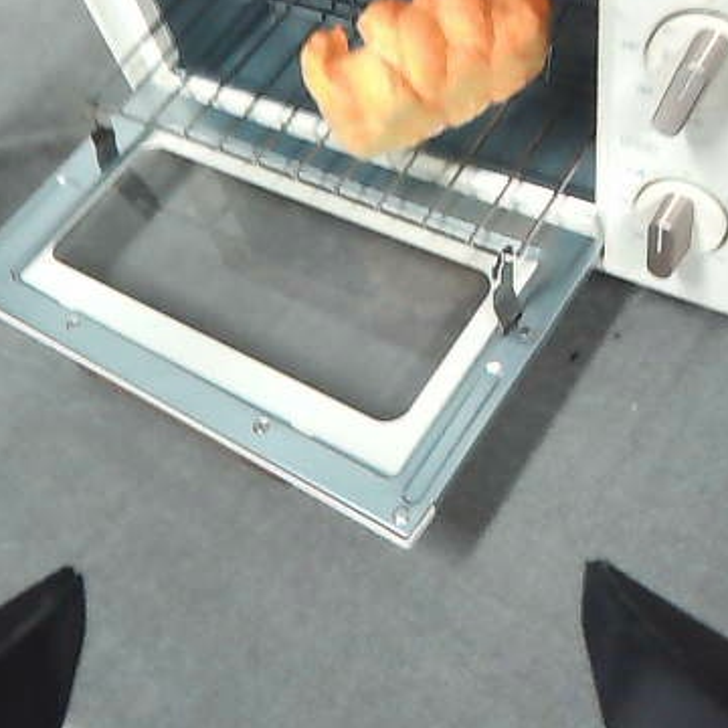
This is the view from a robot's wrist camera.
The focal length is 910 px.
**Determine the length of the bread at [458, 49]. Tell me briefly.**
About 10.1 cm, I think.

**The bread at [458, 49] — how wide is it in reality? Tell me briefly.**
Close to 5.4 cm.

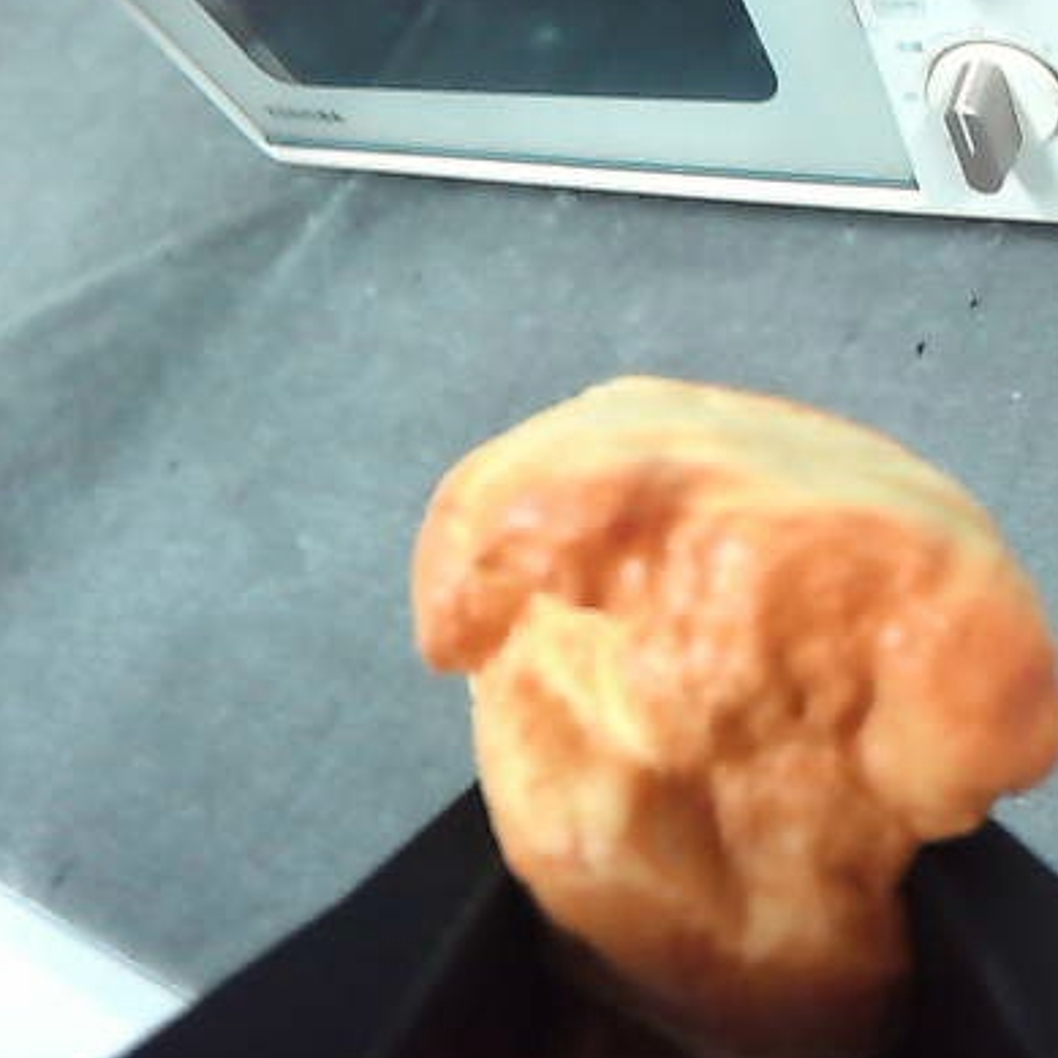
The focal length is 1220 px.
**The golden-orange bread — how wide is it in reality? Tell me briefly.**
Close to 4.2 cm.

